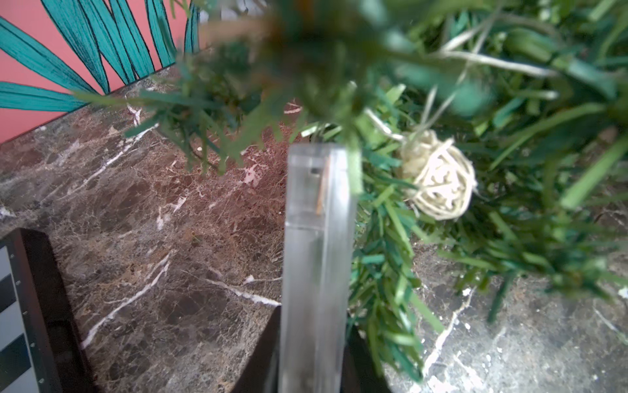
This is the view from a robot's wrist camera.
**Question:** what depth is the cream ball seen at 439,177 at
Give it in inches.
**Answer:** 3.2

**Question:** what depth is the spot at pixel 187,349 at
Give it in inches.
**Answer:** 8.2

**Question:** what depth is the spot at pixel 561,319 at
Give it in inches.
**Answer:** 7.6

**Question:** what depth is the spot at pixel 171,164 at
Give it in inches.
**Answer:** 11.3

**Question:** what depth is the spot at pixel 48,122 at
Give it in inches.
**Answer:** 14.1

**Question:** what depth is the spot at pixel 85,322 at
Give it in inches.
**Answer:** 8.8

